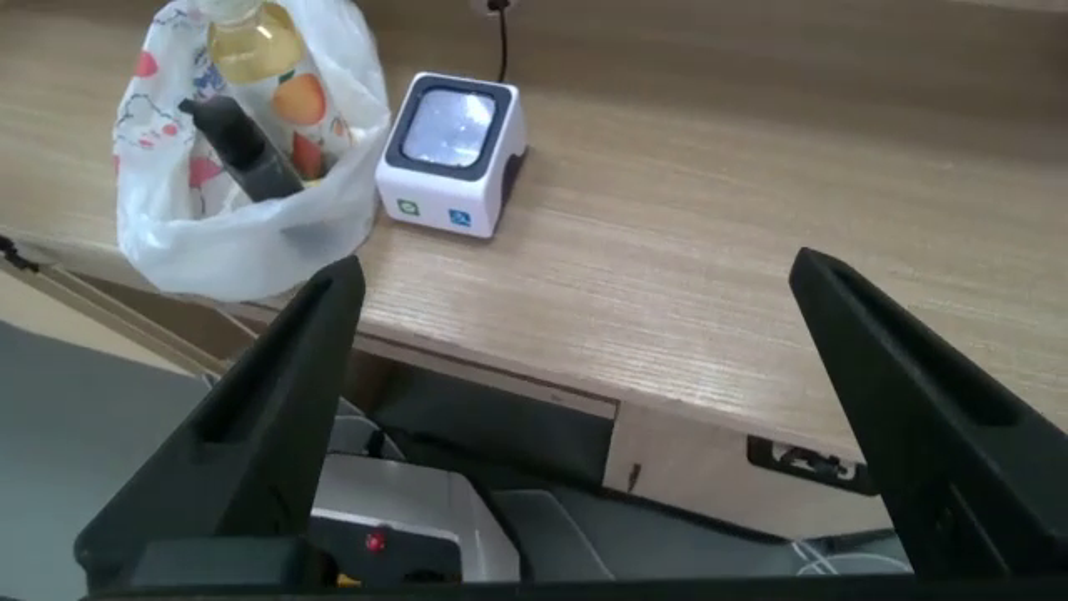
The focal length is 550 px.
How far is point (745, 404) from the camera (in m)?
0.387
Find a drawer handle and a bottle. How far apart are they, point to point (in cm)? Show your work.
Drawer handle: at (813, 466), depth ~ 42.1 cm
Bottle: at (257, 166), depth ~ 38.0 cm
Offset across the image ~ 46.6 cm
Depth offset = 42.1 - 38.0 = 4.1 cm
Straight-line distance = sqrt(offset across the image**2 + depth offset**2) = sqrt(46.6**2 + 4.1**2) = 46.8 cm
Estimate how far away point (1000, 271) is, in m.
0.424
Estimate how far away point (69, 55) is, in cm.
59.4
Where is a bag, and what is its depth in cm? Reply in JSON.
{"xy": [227, 249], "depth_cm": 37.6}
